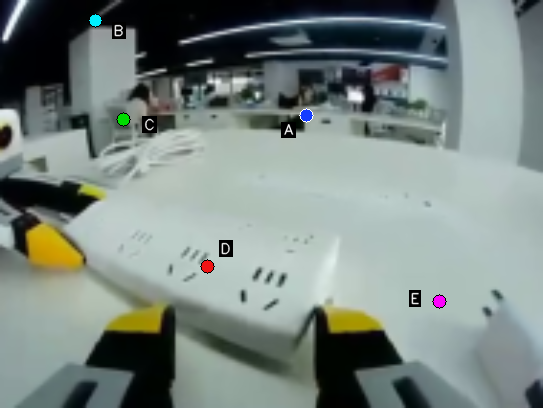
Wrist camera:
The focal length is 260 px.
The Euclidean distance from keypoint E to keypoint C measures 128 in.
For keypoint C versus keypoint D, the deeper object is keypoint C.
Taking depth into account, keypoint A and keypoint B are 164 in apart.
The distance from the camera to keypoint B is 117 in.
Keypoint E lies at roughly 6 in from the camera.
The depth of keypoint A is 86 in.
